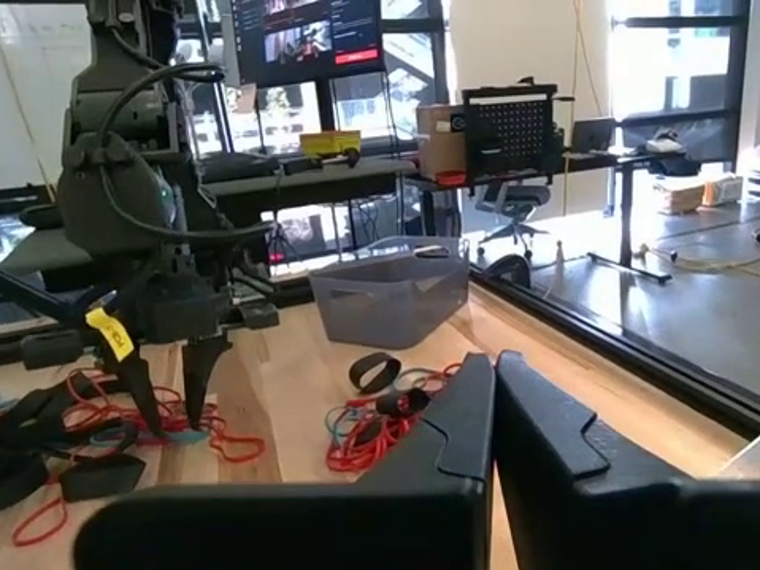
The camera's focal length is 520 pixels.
Compared with the right side of the image, does the left side show more or less of the yellow tag located at (105, 324)?
more

If this photo were flipped left to right, which half would the yellow tag located at (105, 324) appear in, right or left?
right

